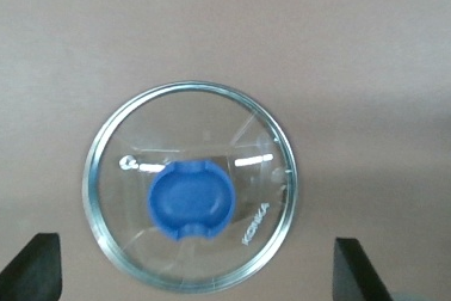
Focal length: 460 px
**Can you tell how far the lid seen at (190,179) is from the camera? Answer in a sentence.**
The range from the camera to the lid seen at (190,179) is 331 mm.

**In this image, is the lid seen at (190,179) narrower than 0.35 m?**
yes

